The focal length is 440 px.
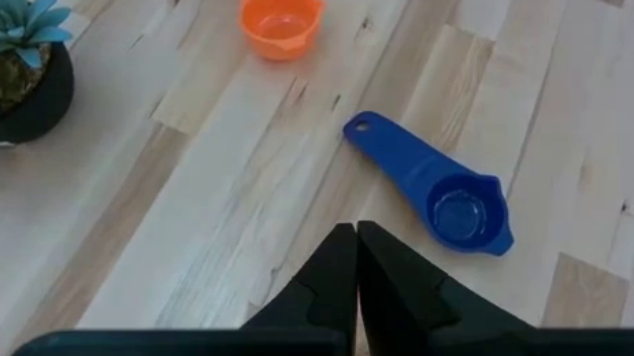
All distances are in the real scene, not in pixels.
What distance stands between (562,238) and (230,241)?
8.83 inches

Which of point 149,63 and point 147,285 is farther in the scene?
point 149,63

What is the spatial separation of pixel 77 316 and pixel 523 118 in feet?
1.114

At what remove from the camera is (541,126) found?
1.089 feet

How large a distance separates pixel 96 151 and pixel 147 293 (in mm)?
112

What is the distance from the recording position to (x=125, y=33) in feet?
1.172

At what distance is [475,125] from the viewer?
0.332 meters

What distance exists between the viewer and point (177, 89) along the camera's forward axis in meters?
0.339

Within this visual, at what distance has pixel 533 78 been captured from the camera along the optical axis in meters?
0.347

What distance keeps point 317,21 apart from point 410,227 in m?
0.168

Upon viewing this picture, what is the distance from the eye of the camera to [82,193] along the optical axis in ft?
1.012

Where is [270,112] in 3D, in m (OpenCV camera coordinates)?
(-0.035, -0.049, 0.333)

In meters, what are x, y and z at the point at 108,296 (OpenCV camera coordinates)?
(-0.134, 0.076, 0.284)

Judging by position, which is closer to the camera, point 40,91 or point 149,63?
point 40,91

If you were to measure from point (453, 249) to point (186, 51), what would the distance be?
25.1 cm

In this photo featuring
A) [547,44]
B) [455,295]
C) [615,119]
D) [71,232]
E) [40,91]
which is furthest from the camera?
[547,44]

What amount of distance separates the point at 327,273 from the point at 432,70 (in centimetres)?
30.3

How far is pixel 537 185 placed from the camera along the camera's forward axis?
315 mm

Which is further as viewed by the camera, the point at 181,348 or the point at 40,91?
the point at 40,91

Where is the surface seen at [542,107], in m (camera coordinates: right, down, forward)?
(0.173, -0.054, 0.338)

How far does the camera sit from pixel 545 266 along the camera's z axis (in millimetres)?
295

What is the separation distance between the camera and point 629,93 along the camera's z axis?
343 mm

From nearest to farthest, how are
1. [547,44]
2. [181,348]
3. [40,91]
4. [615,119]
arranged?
[181,348] < [40,91] < [615,119] < [547,44]
